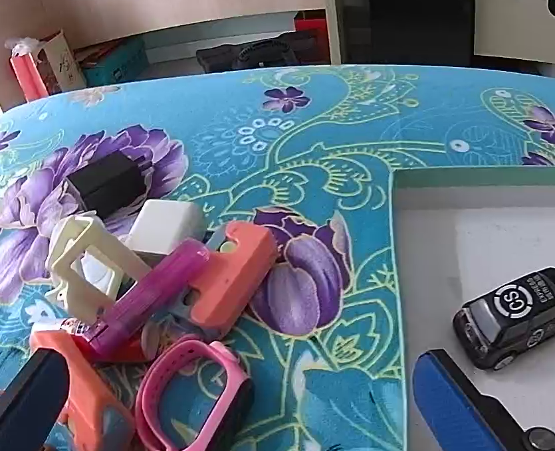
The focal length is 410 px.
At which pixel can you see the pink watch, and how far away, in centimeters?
(193,400), 17.5 centimeters

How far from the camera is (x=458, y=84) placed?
0.336 metres

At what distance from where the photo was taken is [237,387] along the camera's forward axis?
0.160 meters

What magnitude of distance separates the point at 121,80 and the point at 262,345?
1.595 metres

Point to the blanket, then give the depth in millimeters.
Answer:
[306,443], 153 millimeters

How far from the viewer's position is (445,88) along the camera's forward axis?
33.4cm

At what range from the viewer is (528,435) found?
0.220 ft

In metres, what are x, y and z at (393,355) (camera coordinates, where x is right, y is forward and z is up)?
(0.055, 0.179, -0.060)

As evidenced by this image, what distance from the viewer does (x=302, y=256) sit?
23.3 centimetres

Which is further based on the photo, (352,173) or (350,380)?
(352,173)

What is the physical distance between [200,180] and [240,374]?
0.164m

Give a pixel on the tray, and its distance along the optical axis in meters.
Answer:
[396,310], 0.196 meters

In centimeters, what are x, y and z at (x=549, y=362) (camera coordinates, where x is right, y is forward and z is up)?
(13.2, 15.5, -6.4)

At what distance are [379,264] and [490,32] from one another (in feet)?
3.955

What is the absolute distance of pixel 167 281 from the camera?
0.197 m

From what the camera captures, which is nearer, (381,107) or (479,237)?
(479,237)

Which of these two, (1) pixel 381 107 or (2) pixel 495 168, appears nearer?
(2) pixel 495 168

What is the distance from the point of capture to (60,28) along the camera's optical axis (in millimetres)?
1405

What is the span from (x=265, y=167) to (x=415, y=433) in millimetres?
204

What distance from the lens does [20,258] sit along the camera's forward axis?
0.259 m
